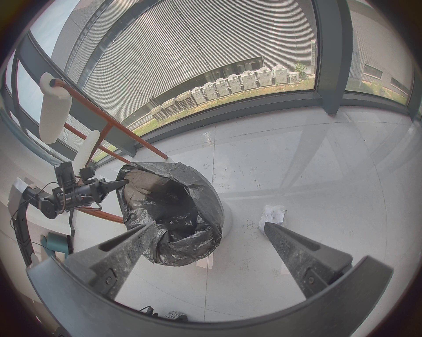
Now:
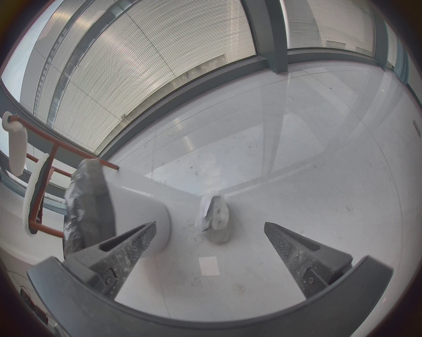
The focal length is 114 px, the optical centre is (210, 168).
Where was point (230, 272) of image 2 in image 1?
[275, 257]
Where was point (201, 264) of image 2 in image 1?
[255, 250]
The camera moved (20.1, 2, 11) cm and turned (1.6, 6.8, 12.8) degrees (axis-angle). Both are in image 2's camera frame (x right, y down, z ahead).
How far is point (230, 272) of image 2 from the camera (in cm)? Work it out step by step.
In image 1: (275, 257)
Lens distortion: too large to triangulate
Depth ≈ 20.2 cm
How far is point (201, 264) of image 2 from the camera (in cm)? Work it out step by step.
In image 1: (255, 250)
Lens distortion: too large to triangulate
Depth ≈ 23.1 cm
